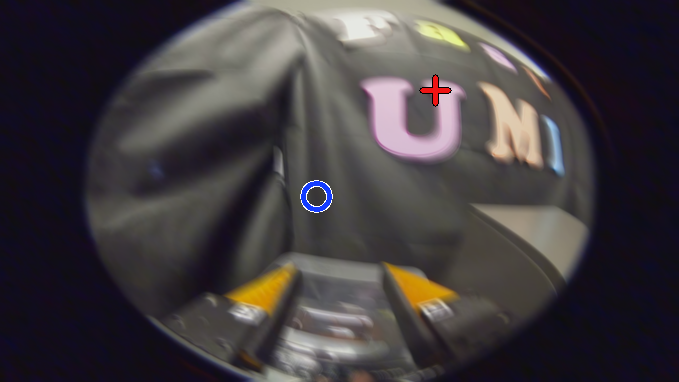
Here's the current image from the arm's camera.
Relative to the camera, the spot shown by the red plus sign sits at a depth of 25.8 cm.
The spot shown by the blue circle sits 37.3 cm from the camera.
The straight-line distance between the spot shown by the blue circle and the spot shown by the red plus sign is 37.6 cm.
